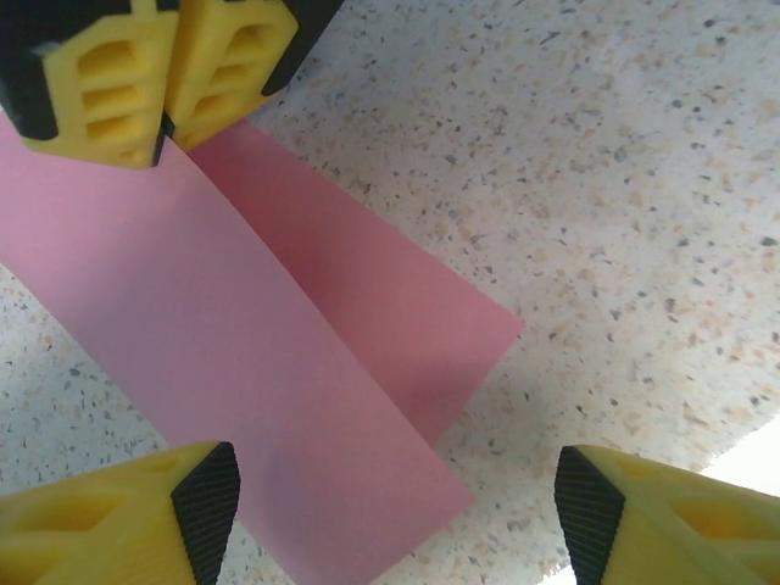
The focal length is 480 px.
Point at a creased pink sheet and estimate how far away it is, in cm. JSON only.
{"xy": [427, 334], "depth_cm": 13.5}
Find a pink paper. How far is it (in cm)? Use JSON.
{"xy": [305, 417], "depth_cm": 12.6}
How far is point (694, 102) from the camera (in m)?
0.117
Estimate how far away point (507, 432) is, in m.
0.127
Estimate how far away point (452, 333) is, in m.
0.132
